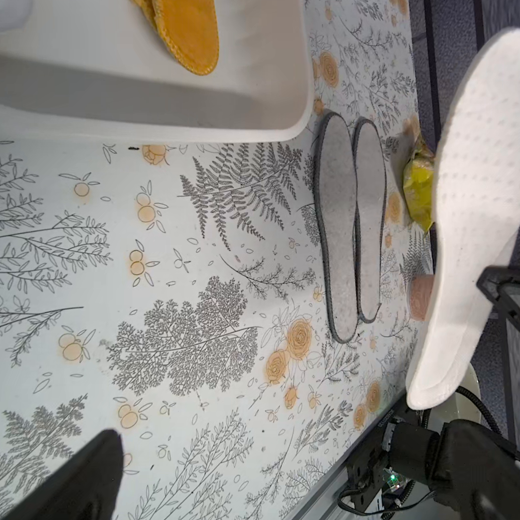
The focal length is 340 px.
**Question:** which direction should the robot hand go, and how much, to face the white textured insole at pixel (478, 202) straight on
Options: right: 110mm, then down: 26mm | left: 110mm, then up: 26mm | right: 110mm, then up: 26mm | left: 110mm, then down: 26mm
**Answer:** right: 110mm, then up: 26mm

**Question:** Robot, how far forward along the tool axis is the white textured insole at pixel (478, 202) from your fingertips?
Options: 117mm | 72mm
**Answer:** 117mm

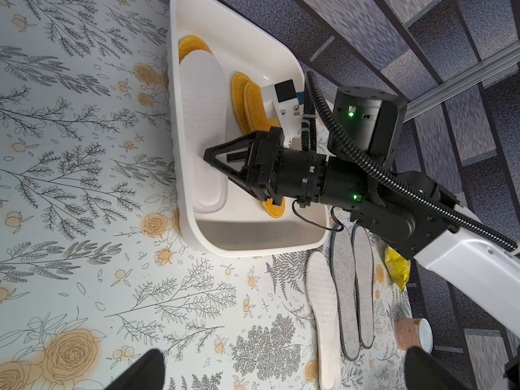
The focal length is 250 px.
**Question:** which direction should the robot hand go, and how much, to face the white insole at pixel (204, 126) straight on
Options: right: 106mm, then down: 40mm | left: 106mm, then up: 40mm | left: 106mm, then down: 40mm | right: 106mm, then up: 40mm
**Answer:** left: 106mm, then up: 40mm

**Question:** Robot, how far forward along the tool axis is the white insole at pixel (204, 126) from your fingertips?
Options: 2938mm | 641mm | 1373mm | 299mm
**Answer:** 299mm

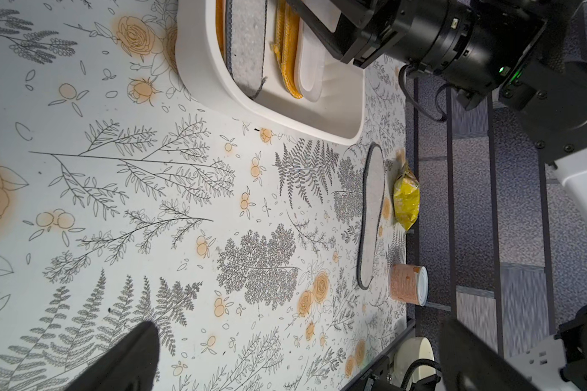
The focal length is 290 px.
**Question:** which direction should the robot hand go, and how much, to face the grey felt insole at pixel (246, 16) straight on
Options: right: 51mm, then up: 85mm | left: 51mm, then down: 85mm | right: 51mm, then down: 85mm | left: 51mm, then up: 85mm
**Answer:** left: 51mm, then up: 85mm

**Question:** Robot, how far forward along the tool axis is the grey felt insole at pixel (246, 16) from your fingertips?
Options: 144mm | 283mm | 74mm
**Answer:** 283mm

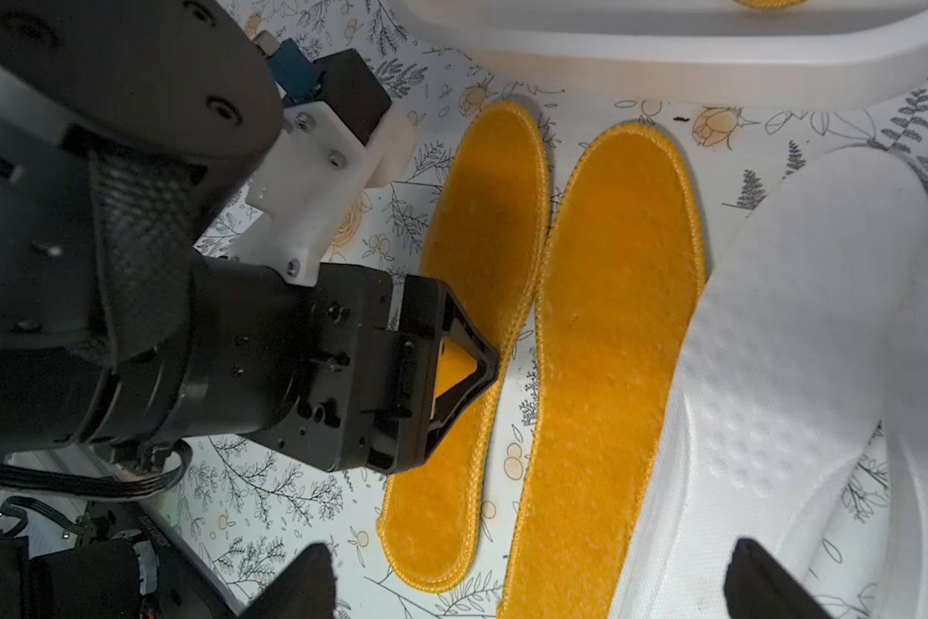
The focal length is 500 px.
**Question:** Robot, how far forward along the tool axis is the inner orange insole at pixel (617, 335) from your fingertips?
Options: 193mm | 87mm | 59mm | 130mm
**Answer:** 130mm

